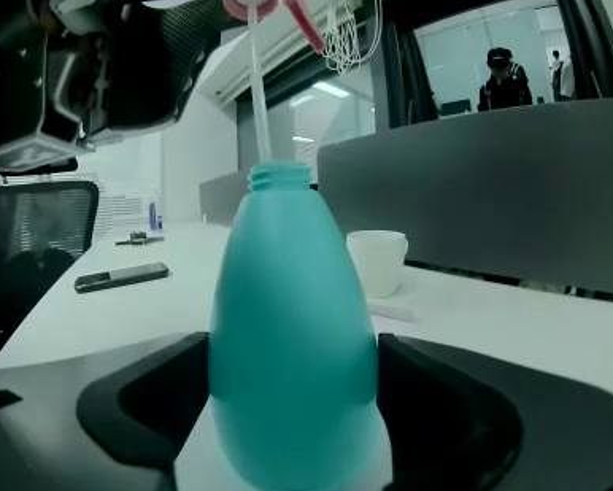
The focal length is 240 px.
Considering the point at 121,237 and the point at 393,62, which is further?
the point at 121,237

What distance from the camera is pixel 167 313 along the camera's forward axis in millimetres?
272

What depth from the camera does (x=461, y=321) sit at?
0.772 feet

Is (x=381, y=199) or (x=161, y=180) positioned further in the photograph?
(x=161, y=180)

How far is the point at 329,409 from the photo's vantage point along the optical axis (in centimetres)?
7.1

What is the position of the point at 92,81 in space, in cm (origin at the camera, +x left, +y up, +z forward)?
(12.2, 9.1, 8.8)

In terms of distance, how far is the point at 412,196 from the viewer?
1.276 ft

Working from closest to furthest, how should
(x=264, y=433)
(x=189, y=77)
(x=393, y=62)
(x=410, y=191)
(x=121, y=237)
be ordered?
1. (x=264, y=433)
2. (x=189, y=77)
3. (x=410, y=191)
4. (x=393, y=62)
5. (x=121, y=237)

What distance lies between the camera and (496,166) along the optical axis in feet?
0.905

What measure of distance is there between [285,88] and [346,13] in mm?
872

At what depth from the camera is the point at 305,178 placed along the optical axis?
3.51 inches

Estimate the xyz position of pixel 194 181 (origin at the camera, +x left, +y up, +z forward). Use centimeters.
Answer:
(84.7, 47.0, 165.6)

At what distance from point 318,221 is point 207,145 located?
1.921m

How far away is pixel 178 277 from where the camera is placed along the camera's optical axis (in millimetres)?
405

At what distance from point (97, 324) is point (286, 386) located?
291 millimetres

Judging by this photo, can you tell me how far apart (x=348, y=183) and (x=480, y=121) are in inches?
10.84

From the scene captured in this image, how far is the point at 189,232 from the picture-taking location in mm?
971

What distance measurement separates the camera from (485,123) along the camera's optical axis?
27.1 centimetres

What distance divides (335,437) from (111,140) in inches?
8.16

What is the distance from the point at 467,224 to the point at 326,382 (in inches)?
13.99

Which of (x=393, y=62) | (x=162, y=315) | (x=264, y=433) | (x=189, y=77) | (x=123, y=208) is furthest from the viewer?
(x=123, y=208)

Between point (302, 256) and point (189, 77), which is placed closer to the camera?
point (302, 256)

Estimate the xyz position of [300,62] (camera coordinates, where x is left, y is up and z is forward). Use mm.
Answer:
(24, 1161, 1274)
